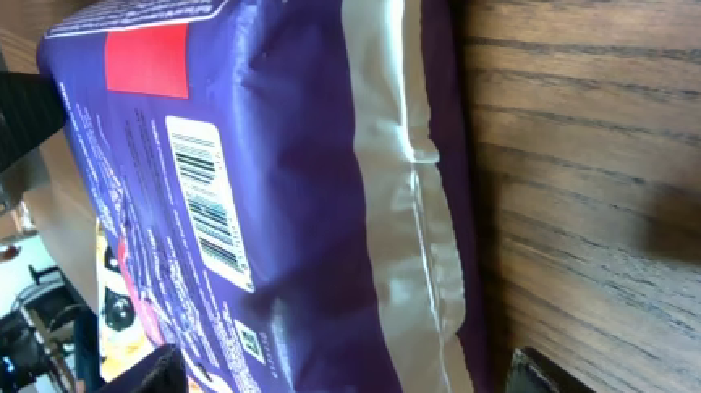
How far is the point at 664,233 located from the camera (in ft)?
0.31

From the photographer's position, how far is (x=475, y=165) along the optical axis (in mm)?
120

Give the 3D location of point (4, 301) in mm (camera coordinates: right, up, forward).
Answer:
(-1880, -571, 2819)

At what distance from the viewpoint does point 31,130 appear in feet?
0.52

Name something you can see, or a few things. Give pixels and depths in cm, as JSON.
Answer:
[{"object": "barcode", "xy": [203, 196], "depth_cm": 10.1}, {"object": "package", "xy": [284, 232], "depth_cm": 9.1}]

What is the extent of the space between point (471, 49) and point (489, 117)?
0.049ft

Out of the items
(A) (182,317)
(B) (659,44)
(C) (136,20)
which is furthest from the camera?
(A) (182,317)

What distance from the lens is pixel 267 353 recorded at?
105 mm

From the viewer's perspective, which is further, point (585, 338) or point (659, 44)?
point (585, 338)

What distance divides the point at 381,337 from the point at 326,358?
0.040 ft

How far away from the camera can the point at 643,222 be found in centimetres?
9.7

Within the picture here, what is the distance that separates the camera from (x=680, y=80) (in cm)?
8.2

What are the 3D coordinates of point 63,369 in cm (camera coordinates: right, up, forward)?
(-123.5, -74.6, 225.2)

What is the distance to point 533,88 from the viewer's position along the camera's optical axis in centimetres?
10.1

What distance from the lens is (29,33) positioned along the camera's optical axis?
14.33 inches

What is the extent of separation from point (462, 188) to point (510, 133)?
15 millimetres

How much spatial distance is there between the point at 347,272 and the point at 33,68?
40.7 centimetres

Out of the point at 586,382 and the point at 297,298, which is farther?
the point at 586,382
